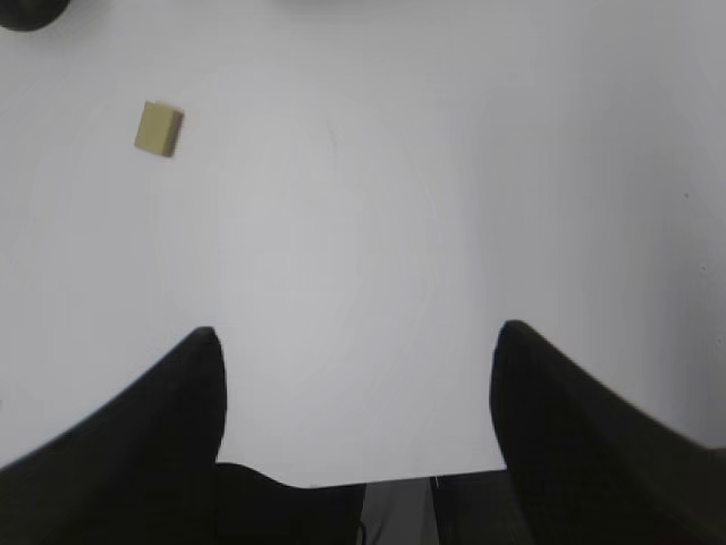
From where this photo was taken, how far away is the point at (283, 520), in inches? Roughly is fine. The depth is 16 inches.
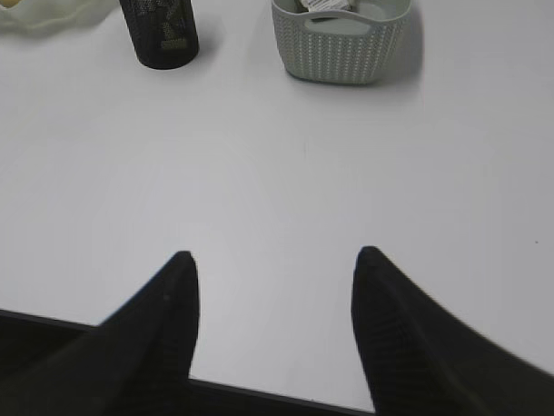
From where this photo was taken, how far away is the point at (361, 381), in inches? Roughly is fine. The depth is 13 inches.
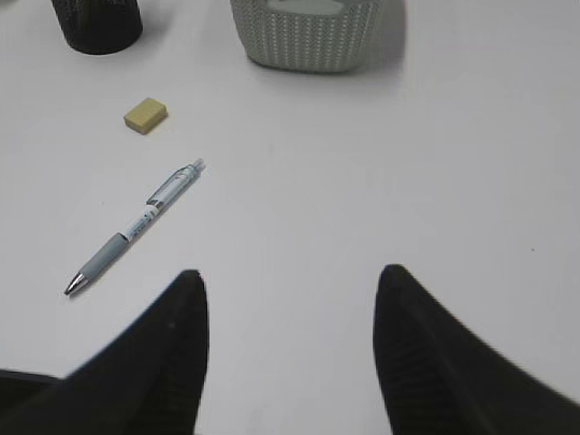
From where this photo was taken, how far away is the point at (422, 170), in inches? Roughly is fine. The depth is 17 inches.
